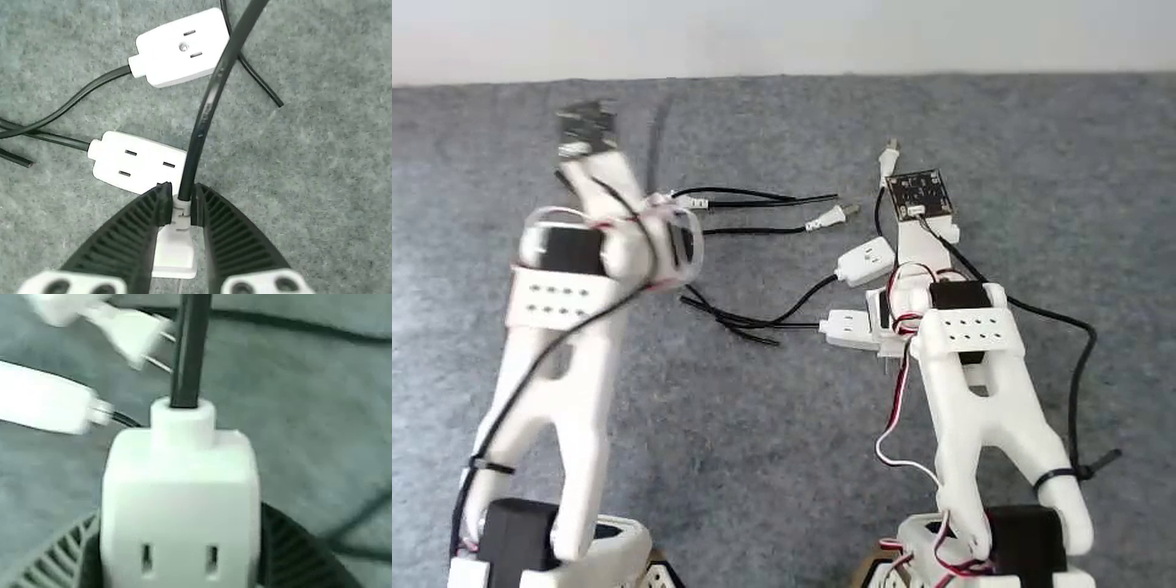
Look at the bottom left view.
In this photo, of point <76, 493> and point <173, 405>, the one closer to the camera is point <173, 405>.
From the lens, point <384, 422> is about 0.27 m away.
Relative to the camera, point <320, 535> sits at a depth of 0.25 m.
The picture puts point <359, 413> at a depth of 0.26 m.
